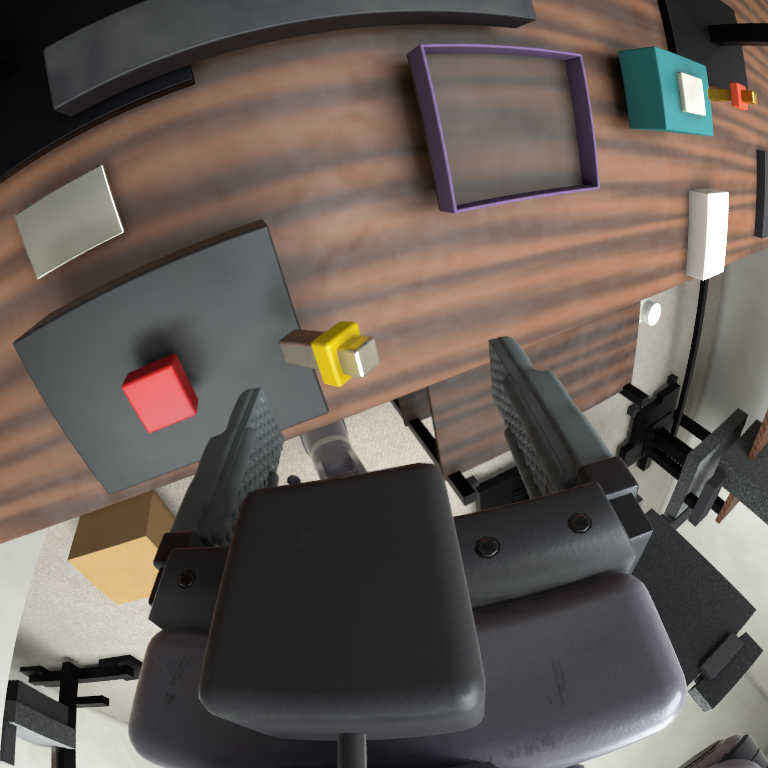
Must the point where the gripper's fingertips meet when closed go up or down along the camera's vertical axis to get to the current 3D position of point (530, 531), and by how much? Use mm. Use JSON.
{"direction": "down", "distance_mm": 23}

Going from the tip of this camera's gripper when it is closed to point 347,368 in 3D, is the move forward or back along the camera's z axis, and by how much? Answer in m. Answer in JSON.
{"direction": "forward", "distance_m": 0.022}

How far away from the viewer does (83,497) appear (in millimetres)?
305

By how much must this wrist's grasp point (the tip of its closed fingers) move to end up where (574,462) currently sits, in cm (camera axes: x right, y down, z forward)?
(4.8, 1.6, -7.2)

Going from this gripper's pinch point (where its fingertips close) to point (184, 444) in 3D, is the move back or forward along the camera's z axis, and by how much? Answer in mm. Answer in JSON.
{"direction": "forward", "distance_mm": 79}

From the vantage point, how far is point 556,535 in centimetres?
6.2

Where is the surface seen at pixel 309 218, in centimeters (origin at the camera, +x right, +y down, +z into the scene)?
(-5.6, -12.5, 27.5)

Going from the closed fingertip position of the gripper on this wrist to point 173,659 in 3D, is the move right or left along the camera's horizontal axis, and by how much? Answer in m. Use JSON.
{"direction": "left", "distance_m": 0.036}

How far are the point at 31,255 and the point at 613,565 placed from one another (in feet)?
1.159

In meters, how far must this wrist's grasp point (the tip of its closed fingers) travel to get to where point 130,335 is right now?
0.153

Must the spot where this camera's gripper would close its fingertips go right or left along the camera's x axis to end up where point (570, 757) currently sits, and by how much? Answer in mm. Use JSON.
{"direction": "right", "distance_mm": 27}

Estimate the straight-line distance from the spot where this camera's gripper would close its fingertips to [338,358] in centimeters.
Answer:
3.3

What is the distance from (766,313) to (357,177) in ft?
8.561

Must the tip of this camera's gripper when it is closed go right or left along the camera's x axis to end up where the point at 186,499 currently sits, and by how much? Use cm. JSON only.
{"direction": "left", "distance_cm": 5.7}

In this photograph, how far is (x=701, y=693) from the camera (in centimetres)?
58.7

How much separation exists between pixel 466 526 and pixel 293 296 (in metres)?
0.264

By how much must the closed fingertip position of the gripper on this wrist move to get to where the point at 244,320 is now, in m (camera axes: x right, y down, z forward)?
(-0.079, -0.040, 0.058)

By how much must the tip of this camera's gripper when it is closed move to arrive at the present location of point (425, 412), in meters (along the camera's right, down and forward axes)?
(0.088, 0.056, 0.658)

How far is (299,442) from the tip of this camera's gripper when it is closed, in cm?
113.8

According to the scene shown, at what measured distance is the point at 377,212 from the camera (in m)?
0.290
